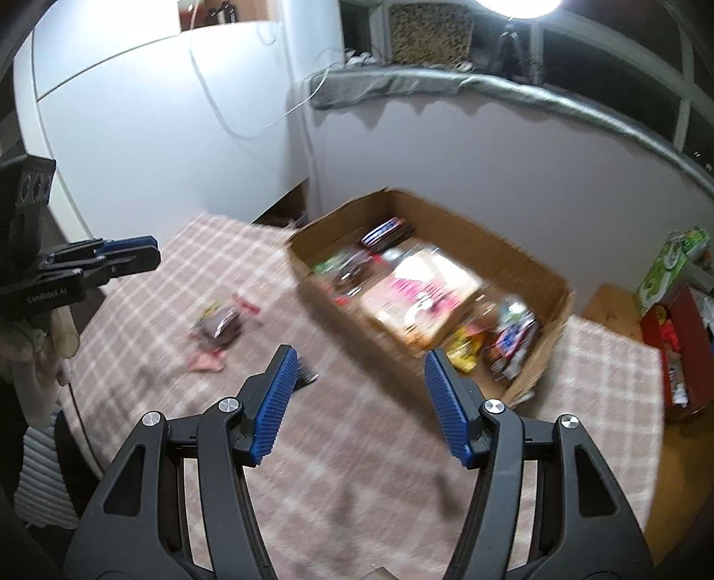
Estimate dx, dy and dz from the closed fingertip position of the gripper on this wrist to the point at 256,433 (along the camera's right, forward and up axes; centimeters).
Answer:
(-3.0, -6.3, -0.7)

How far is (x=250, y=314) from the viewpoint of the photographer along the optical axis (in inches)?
11.76

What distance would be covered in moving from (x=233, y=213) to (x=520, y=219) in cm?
71.9

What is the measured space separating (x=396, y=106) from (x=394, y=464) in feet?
2.234

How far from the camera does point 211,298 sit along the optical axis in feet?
1.055

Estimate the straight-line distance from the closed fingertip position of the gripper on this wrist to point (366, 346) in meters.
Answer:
0.102

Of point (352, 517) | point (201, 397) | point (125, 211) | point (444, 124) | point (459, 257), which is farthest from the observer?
point (444, 124)

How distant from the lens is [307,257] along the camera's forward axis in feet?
1.018

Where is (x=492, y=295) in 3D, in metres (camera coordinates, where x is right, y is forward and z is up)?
(0.147, 0.277, -0.015)

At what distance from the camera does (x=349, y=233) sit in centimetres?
33.9

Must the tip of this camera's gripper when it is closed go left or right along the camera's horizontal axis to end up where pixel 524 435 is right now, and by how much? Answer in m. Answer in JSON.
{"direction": "right", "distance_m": 0.046}

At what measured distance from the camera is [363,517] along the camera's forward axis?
5.88 inches

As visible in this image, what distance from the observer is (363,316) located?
24.5 centimetres

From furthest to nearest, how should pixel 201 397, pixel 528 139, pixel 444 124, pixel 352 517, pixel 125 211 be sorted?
pixel 444 124 > pixel 528 139 > pixel 125 211 > pixel 201 397 > pixel 352 517

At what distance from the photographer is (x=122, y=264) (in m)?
0.139

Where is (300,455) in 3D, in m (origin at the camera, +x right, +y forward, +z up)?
(-0.047, 0.190, -0.142)

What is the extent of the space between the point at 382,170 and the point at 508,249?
1.734 ft

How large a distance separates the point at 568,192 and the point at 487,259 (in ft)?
1.476

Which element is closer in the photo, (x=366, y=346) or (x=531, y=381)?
(x=531, y=381)

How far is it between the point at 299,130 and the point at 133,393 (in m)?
0.766

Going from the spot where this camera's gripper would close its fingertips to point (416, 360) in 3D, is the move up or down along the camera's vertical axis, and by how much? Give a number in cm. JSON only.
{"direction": "down", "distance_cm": 2.6}

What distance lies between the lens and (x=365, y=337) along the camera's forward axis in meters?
0.213

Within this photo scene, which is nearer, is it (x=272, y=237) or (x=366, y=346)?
(x=366, y=346)

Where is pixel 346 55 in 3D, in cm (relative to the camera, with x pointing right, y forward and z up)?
(-4.3, 74.6, 81.5)

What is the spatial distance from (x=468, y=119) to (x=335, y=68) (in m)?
0.415

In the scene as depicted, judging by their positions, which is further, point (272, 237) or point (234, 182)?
point (234, 182)

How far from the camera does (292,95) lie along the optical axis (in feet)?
2.062
